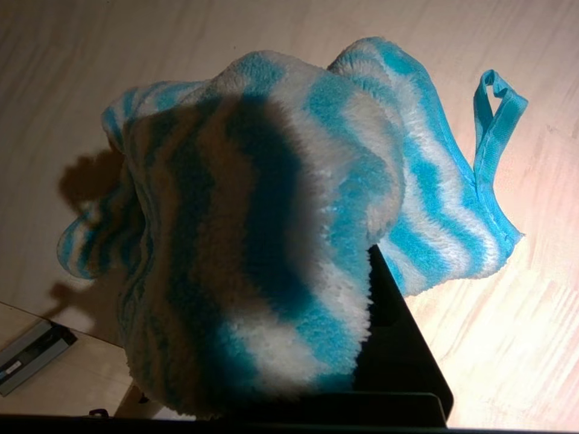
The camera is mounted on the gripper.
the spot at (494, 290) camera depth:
364 mm
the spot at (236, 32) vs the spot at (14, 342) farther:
the spot at (14, 342)
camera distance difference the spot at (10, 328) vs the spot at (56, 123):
699 mm
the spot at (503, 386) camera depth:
372 mm
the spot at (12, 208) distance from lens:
291 mm
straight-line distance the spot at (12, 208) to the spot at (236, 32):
221 mm
